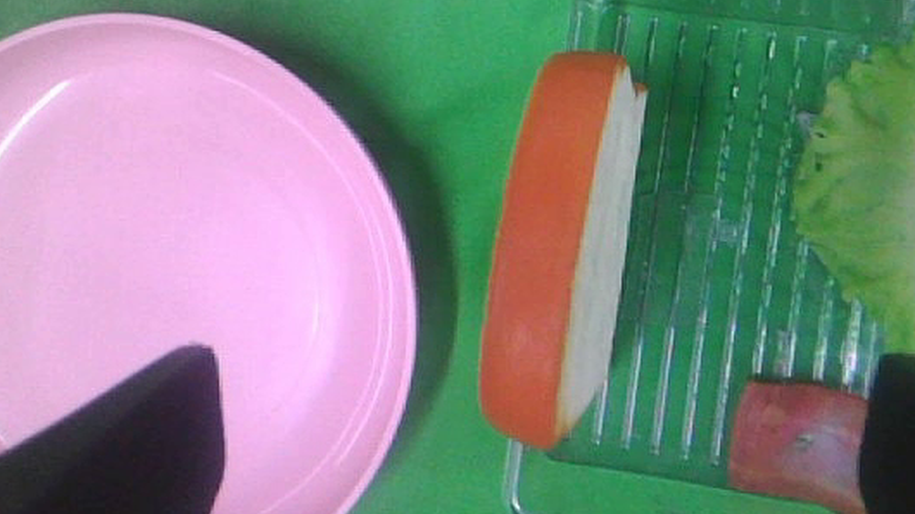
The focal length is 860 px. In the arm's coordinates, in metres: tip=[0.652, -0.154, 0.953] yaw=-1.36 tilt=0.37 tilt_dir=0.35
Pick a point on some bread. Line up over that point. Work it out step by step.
Bread: pixel (565, 238)
Spot straight below the gripper: (558, 329)
Error right in the image: about 0.001 m
Error up in the image: about 0.020 m
Image right, in the arm's axes = (cos(yaw), sin(yaw)) = (cos(-1.36), sin(-1.36)) = (0.209, -0.978)
Image up, in the arm's axes = (-sin(yaw), cos(yaw)) = (0.978, 0.209)
Move = error right * image right + error up * image up = 0.001 * (0.209, -0.978) + 0.020 * (0.978, 0.209) = (0.020, 0.003) m
New position = tip + move = (0.652, -0.154) + (0.020, 0.003) = (0.672, -0.151) m
Distance to move = sqrt(0.020^2 + 0.003^2) = 0.02022 m
Lined up before moving (within 0.02 m)? 0.02022 >= 0.02, so no
